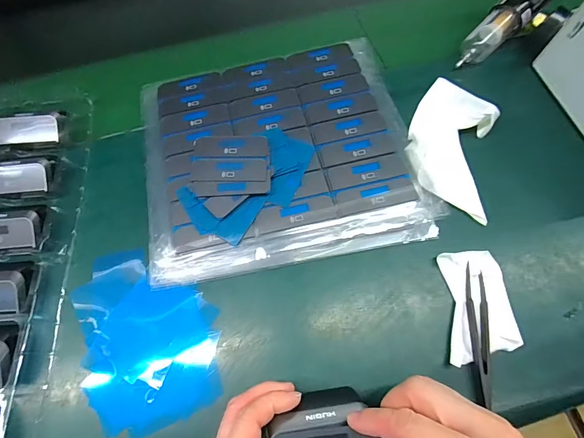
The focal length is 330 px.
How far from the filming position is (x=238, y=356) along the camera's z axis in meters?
0.268

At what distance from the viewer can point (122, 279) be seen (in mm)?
292

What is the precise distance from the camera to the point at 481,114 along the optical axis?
0.340m

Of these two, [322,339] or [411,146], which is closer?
[322,339]

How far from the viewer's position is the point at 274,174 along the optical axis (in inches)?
11.99

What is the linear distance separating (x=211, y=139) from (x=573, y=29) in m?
0.366

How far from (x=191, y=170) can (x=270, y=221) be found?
0.301ft

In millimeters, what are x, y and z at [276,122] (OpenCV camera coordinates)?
(-17, -100, 338)

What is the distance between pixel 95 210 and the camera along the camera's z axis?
31.6 centimetres

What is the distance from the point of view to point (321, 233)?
30.0cm

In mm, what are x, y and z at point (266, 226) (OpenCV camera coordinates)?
(-24, 7, 295)

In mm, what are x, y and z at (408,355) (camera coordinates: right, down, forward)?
(92, 109, 270)

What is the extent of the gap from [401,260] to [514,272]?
9.5cm

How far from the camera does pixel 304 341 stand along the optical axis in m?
0.277

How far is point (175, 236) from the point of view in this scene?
0.289 metres

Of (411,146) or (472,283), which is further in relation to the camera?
(411,146)

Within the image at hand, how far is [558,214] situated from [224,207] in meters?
0.309

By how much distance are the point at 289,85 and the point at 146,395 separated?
12.85 inches

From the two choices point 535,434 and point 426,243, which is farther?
point 535,434

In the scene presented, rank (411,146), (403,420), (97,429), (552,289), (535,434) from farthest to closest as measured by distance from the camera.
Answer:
(535,434) → (411,146) → (552,289) → (97,429) → (403,420)

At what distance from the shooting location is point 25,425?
246 millimetres

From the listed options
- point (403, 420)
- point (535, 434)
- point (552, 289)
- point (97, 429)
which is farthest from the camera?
point (535, 434)

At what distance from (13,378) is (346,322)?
0.887ft
